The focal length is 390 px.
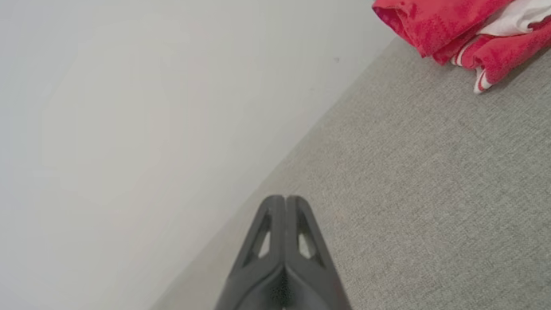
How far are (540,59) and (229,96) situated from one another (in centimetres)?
44.3

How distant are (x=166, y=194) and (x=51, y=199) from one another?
17.1cm

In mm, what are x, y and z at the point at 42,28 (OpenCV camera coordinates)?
(-311, -169, 518)

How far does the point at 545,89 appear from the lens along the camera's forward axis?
0.656 feet

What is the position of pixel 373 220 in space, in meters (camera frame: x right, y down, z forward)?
(0.063, 0.042, 0.251)

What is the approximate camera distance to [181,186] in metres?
0.63

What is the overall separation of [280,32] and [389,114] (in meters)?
0.33

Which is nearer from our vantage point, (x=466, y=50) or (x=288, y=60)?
(x=466, y=50)

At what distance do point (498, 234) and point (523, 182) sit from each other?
0.03 meters

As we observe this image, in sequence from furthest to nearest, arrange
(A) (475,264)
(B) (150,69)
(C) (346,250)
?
(B) (150,69), (C) (346,250), (A) (475,264)

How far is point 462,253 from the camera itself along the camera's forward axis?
0.19 metres

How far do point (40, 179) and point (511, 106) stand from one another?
614 mm

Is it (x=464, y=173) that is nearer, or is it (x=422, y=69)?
(x=464, y=173)

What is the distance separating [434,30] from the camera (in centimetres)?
24.2

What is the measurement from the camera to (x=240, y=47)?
22.63 inches

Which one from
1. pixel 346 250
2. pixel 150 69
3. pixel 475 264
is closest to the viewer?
pixel 475 264

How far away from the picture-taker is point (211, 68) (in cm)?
57.8

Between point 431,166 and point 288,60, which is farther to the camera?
point 288,60

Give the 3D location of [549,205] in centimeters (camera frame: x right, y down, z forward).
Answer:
(12.0, 2.2, 17.1)

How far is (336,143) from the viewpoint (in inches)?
13.54

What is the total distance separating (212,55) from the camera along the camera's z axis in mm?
572

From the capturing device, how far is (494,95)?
0.738ft

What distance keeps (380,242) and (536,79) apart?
12.5cm
